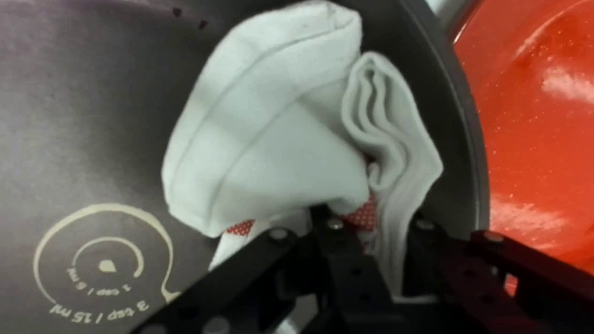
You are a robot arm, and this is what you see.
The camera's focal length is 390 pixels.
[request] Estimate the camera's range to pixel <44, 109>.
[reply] 5.5 inches.
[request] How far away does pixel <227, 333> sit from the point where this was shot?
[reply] I'd estimate 3.4 inches.
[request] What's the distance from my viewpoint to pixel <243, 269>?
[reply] 4.2 inches from the camera.
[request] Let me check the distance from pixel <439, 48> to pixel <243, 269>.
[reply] It comes to 4.3 inches.
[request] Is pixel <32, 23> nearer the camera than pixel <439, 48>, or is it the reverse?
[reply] That would be pixel <32, 23>.
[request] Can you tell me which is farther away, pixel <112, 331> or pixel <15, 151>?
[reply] Pixel <112, 331> is farther.
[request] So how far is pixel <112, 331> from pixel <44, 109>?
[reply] Roughly 4.2 inches.
